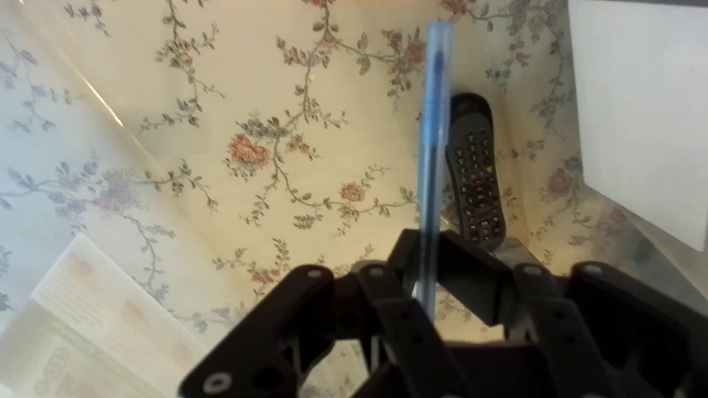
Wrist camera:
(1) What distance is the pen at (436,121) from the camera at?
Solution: about 15.2 cm
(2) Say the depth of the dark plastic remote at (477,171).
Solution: about 40.5 cm
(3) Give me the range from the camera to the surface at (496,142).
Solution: about 42.3 cm
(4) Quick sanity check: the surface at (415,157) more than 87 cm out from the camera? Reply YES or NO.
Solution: NO
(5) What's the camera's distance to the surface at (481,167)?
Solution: about 40.4 cm
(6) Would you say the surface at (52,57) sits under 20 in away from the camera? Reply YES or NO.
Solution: YES
